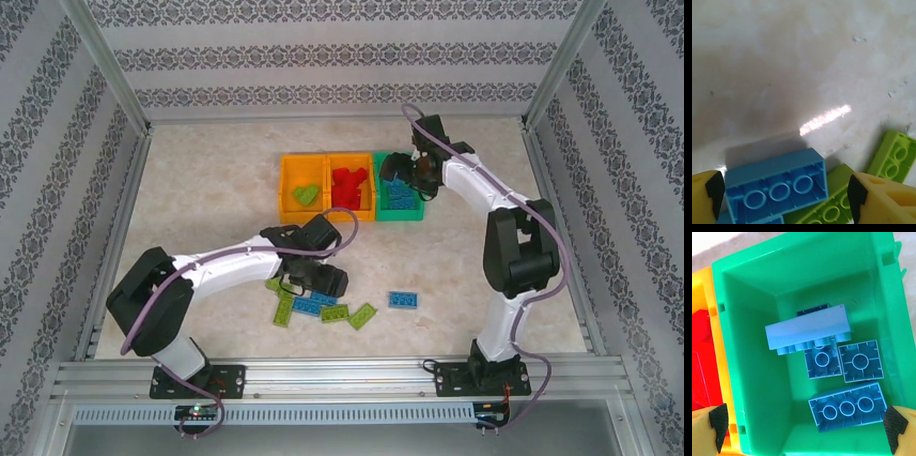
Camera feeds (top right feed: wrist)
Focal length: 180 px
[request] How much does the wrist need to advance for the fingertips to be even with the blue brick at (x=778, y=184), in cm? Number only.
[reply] 1.5
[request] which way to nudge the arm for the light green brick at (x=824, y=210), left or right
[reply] right
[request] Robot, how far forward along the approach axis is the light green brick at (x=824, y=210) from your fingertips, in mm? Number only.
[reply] 18
